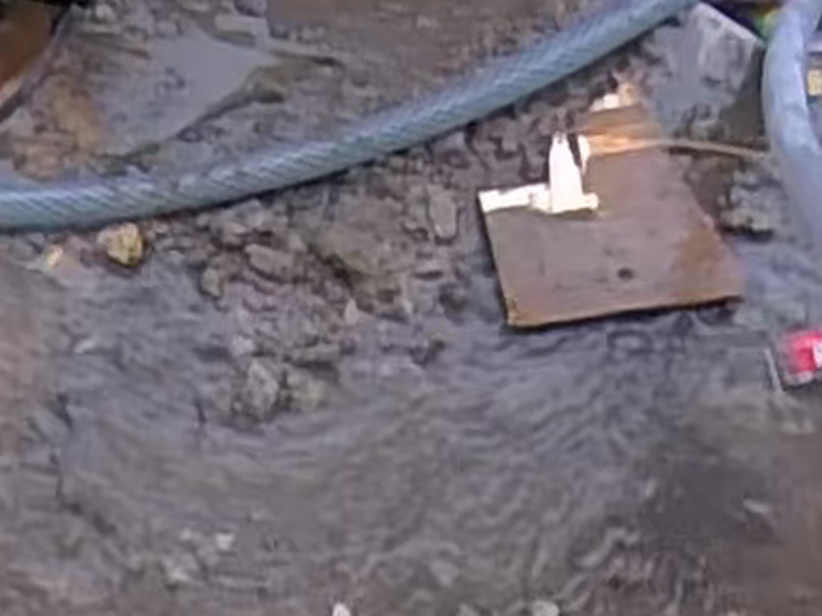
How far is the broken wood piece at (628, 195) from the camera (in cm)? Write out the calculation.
Edge pixels: (606, 96), (727, 303)
Real size ≈ 10.7 cm
Size in pixels = √((727 − 606)² + (303 − 96)²) = 240 px
Focal length ≈ 1400 px
Distance = focal length × real size / size in pixels = 1400 × 10.7 / 240 = 62.4 cm
